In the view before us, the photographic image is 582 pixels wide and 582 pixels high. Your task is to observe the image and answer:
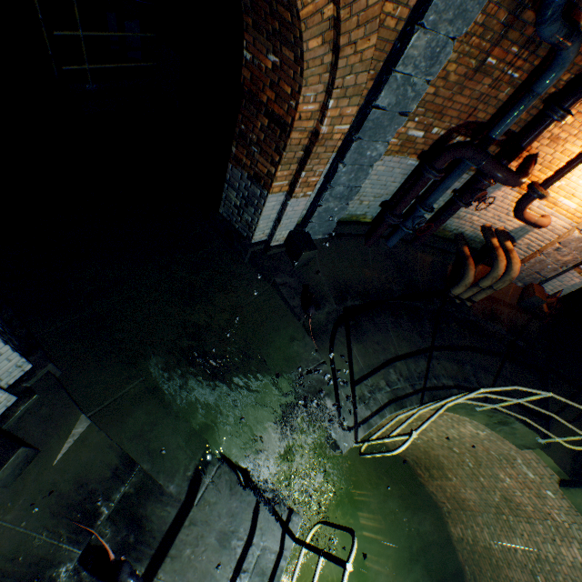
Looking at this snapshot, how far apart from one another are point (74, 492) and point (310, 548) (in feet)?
8.12

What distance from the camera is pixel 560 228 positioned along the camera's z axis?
19.6 feet

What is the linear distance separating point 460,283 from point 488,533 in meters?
7.17

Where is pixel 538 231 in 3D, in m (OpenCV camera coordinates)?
(5.24, -1.26, 6.16)

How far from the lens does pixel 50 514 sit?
276cm

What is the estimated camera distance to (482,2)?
2.80 meters

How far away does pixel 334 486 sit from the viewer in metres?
13.7

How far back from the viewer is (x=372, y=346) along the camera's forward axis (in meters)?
5.23

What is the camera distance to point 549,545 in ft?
21.7

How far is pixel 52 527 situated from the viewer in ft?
8.96

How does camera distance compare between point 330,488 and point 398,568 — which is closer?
point 398,568

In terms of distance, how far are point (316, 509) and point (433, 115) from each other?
15.6 metres

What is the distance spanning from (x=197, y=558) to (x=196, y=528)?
0.25 metres

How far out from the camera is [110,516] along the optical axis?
9.83 feet

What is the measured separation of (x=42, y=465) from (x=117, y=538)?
1.05 meters

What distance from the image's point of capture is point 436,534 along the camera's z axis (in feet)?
30.9

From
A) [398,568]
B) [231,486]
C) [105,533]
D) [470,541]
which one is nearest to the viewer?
[105,533]

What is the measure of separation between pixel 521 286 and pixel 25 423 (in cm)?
938

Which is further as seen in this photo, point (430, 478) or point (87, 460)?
point (430, 478)

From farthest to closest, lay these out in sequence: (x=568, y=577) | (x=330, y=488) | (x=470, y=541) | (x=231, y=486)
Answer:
(x=330, y=488) → (x=470, y=541) → (x=568, y=577) → (x=231, y=486)

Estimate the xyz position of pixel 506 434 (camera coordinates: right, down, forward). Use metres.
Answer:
(4.40, 2.92, 5.93)

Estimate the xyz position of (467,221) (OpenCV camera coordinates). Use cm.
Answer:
(377, -148, 620)

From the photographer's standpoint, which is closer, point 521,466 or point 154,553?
point 154,553
